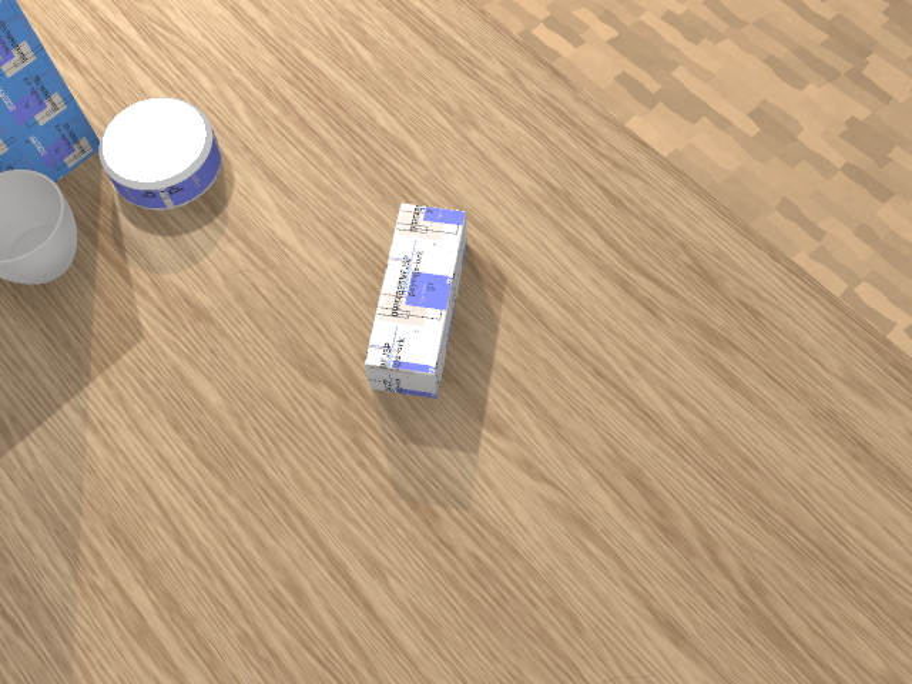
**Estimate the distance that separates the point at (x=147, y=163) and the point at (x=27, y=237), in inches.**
4.3

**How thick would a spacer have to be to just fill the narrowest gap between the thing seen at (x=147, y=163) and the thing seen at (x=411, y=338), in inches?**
6.1

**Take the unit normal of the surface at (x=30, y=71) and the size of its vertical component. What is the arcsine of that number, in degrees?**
0

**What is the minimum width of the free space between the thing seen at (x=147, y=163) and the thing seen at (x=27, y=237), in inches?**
1.4

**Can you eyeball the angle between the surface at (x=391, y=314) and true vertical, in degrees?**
90

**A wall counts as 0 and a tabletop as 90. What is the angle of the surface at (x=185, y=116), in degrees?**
90

